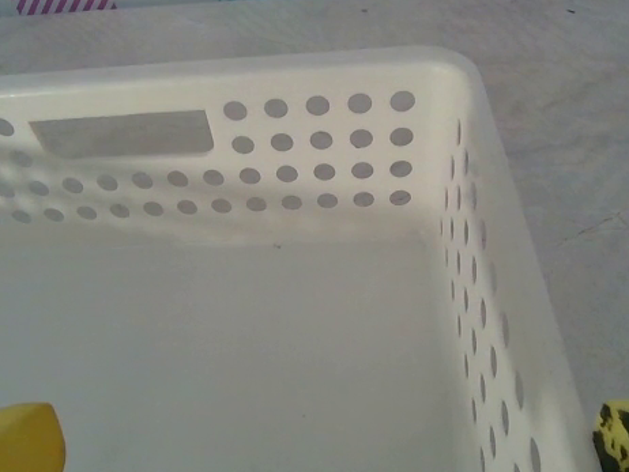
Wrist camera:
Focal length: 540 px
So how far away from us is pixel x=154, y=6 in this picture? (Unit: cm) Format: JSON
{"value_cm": 43.2}
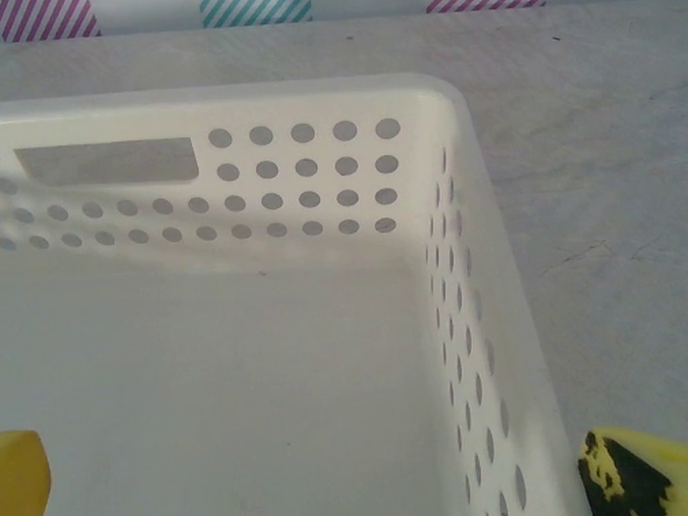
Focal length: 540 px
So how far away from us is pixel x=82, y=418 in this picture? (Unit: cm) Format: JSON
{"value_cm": 18.9}
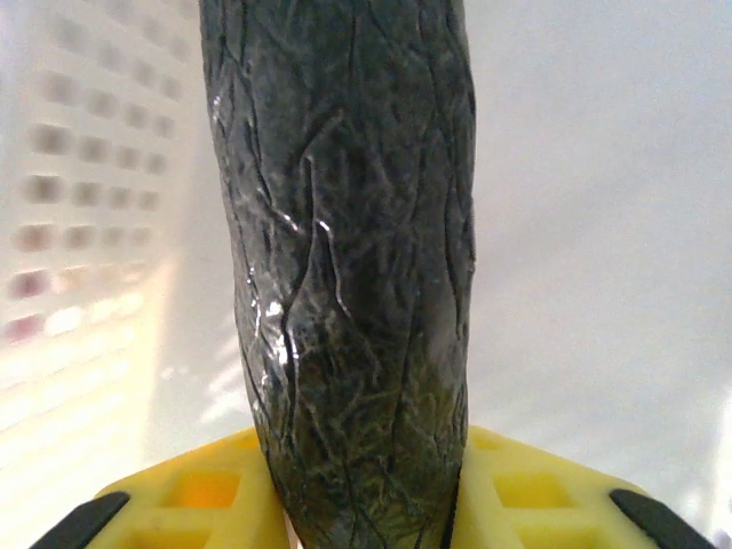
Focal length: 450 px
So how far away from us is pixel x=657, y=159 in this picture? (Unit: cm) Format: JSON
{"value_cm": 16.4}
